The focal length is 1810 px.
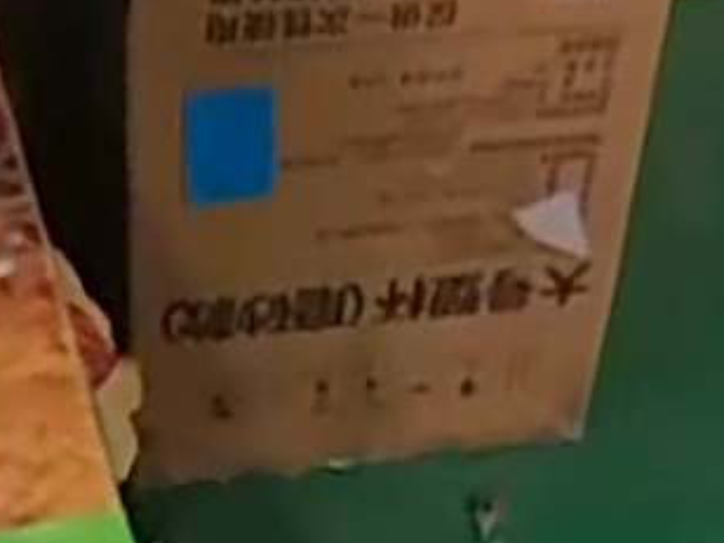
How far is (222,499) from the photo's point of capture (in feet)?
4.694

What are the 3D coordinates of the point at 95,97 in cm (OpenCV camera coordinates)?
(-18.3, -12.0, 123.8)

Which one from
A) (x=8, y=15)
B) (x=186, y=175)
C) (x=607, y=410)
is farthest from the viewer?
(x=607, y=410)

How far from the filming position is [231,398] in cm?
144.3

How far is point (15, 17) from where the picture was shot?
1170mm

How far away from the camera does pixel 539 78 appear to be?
1307mm

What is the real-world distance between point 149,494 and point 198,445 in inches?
2.43

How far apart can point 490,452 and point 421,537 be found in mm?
146

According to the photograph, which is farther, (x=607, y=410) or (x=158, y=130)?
(x=607, y=410)

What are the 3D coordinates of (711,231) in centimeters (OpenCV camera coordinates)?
(33.6, -3.8, 177.3)

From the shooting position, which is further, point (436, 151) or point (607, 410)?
point (607, 410)

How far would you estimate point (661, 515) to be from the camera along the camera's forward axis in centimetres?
172.4

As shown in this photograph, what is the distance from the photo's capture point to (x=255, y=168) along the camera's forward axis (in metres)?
1.310

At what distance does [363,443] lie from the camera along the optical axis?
4.976 ft

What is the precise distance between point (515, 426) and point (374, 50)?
43.1 cm

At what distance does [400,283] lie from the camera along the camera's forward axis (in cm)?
141.5

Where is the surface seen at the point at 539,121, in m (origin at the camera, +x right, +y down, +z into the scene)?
(0.130, -0.110, 1.339)

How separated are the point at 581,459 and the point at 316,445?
29.8cm

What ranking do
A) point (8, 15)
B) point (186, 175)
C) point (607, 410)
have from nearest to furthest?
point (8, 15)
point (186, 175)
point (607, 410)

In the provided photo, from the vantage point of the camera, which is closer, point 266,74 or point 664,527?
point 266,74

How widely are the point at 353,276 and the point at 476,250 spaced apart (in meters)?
0.097

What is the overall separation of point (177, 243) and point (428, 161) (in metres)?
0.196

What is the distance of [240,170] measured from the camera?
51.61 inches
